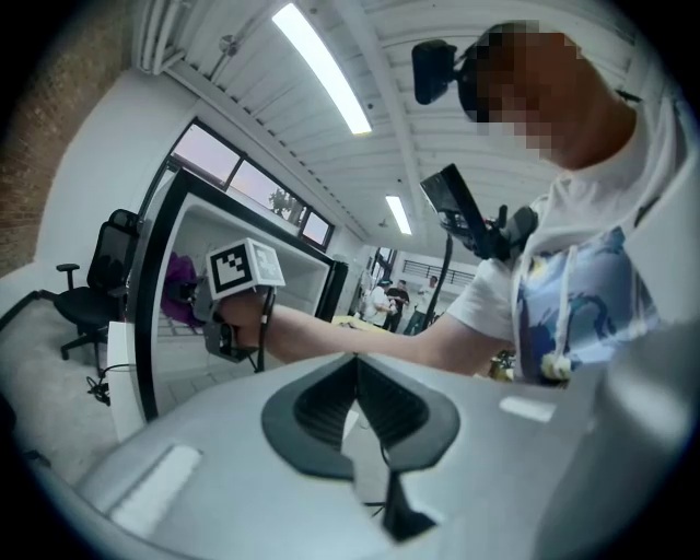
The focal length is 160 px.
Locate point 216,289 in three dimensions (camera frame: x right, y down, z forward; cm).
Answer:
(-16.0, 1.8, 16.6)

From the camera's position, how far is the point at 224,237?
0.34 metres

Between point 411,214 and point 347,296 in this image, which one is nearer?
point 411,214

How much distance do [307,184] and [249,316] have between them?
9.506 ft

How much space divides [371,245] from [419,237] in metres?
1.30

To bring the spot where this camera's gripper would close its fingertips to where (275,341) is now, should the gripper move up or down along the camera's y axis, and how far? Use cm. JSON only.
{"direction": "down", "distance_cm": 3.8}

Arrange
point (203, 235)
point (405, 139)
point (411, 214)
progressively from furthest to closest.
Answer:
point (411, 214)
point (405, 139)
point (203, 235)

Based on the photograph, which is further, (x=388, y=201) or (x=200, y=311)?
(x=388, y=201)

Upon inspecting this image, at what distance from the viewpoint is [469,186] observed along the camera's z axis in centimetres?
163.0

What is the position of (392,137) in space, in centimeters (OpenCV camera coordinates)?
(43.6, -143.1, 140.0)

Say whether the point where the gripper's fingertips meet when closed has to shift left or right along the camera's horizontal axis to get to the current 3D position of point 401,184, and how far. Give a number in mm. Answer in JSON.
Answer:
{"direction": "right", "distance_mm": 726}

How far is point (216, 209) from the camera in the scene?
0.524 feet

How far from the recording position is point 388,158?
1722 mm

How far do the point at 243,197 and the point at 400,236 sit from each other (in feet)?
10.72

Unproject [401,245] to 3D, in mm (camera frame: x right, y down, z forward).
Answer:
(1267, -715, 3912)

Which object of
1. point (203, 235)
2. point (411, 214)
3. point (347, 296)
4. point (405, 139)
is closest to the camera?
point (203, 235)

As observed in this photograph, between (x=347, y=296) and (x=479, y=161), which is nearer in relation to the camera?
(x=479, y=161)

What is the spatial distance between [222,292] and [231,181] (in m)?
2.61

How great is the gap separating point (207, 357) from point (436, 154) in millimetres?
2263

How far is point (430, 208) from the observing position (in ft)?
7.70

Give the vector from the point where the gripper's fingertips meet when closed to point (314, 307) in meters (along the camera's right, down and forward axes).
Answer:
(-0.101, 0.033, 0.310)

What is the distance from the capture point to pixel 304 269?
44.8 cm

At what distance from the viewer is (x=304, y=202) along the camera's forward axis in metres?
3.06

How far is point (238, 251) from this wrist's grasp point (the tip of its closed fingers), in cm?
18.2

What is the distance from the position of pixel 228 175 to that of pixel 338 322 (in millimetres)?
2420

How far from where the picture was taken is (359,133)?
4.879 ft

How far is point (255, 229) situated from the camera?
21.6 centimetres
